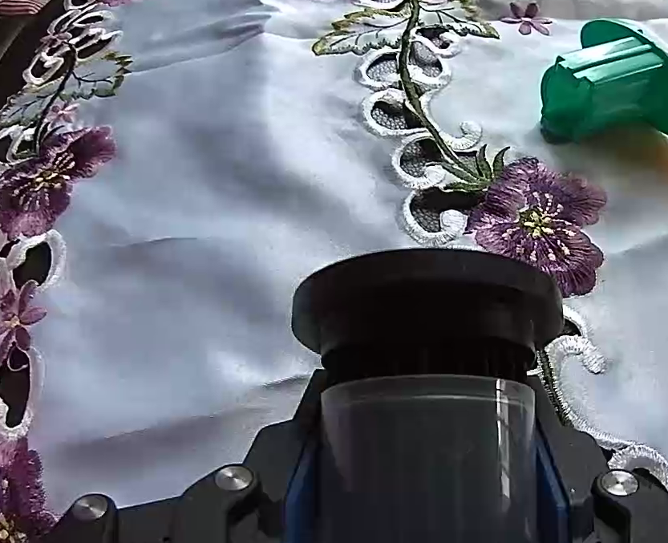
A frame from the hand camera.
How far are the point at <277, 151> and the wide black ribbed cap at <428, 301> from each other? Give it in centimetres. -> 11.0 centimetres.
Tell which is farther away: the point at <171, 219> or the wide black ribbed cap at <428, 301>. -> The point at <171, 219>.
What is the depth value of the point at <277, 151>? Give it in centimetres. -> 17.6 centimetres.
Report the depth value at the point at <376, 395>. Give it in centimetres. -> 8.2 centimetres.
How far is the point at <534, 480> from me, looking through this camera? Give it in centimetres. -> 7.9 centimetres.
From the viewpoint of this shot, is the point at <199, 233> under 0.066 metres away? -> Nope.
